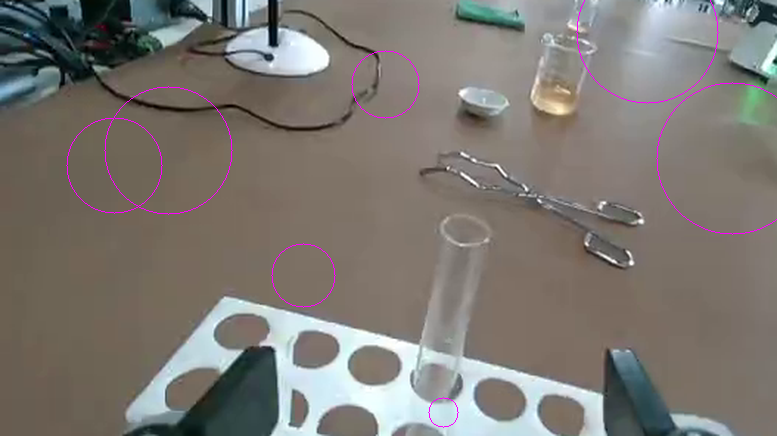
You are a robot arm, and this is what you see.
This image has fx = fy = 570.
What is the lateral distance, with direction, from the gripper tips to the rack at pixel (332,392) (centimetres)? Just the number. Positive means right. -5.1
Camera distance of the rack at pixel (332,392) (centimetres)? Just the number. 23.3
